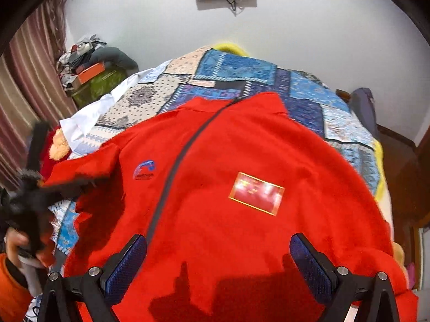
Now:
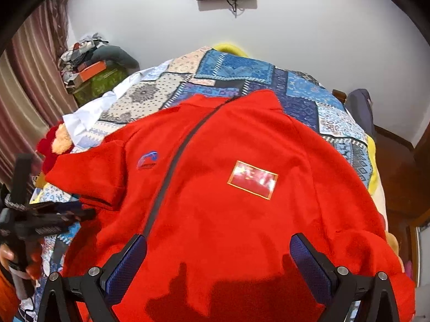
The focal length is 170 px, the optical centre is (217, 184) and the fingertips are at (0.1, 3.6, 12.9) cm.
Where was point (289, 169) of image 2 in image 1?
[296, 182]
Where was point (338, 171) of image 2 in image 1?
[347, 183]
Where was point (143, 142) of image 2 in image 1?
[139, 150]
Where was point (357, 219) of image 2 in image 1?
[365, 234]
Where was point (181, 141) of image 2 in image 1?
[180, 149]
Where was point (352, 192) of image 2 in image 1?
[361, 204]
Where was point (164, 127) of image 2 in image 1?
[161, 133]
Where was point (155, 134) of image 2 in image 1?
[152, 141]
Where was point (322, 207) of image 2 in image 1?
[331, 223]
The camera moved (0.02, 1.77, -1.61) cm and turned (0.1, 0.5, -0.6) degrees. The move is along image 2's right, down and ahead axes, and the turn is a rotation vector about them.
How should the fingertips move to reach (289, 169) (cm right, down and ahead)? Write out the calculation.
Match in image 1: (296, 182)
Lens distortion: too large to triangulate
Depth by eye ~ 21.4 cm
Right of the camera ~ 9.6 cm
Down from the camera ~ -2.1 cm
From the fingertips = (right, down, depth) - fingertips = (9.6, -2.1, 21.4) - (0.1, 3.6, 12.9) = (9.5, -5.7, 8.5) cm
Between the fingers? no
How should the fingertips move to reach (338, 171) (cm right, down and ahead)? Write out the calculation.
Match in image 1: (347, 183)
Lens distortion: too large to triangulate
Depth by eye ~ 18.1 cm
Right of the camera ~ 15.8 cm
Down from the camera ~ -1.8 cm
From the fingertips = (right, down, depth) - fingertips = (15.8, -1.8, 18.1) - (0.1, 3.6, 12.9) = (15.7, -5.4, 5.2) cm
Between the fingers? no
